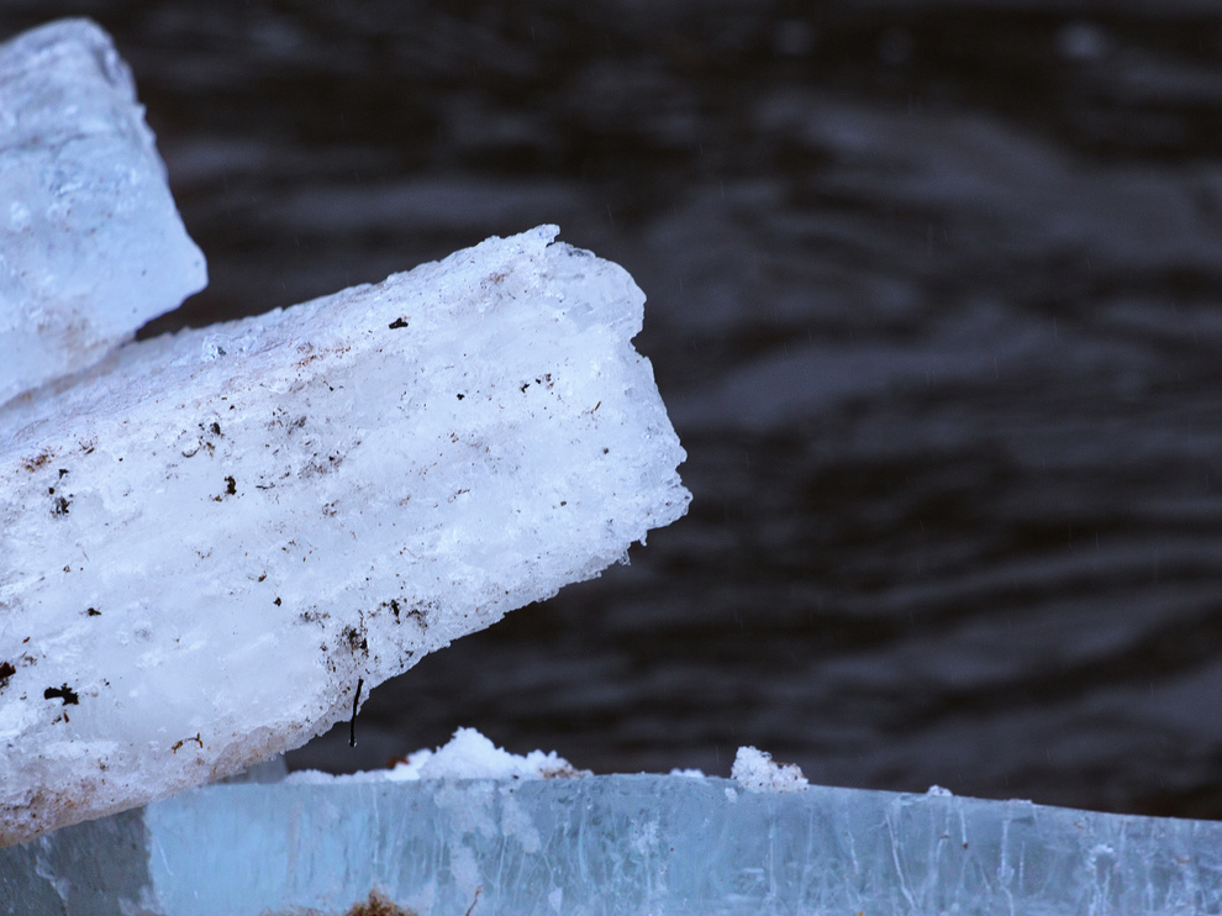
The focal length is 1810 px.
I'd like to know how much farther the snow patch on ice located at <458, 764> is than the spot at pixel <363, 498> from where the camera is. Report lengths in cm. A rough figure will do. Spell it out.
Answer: twenty-six centimetres
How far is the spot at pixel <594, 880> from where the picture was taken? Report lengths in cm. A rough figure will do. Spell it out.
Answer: ninety-four centimetres
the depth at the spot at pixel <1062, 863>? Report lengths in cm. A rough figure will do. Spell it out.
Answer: ninety-five centimetres
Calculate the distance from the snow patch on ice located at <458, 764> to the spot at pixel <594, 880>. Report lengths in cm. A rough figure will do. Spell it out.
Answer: fifteen centimetres
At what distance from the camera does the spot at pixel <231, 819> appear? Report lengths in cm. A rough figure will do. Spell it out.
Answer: ninety-eight centimetres
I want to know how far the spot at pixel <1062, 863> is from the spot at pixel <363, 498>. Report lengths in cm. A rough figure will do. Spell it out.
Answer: forty-two centimetres
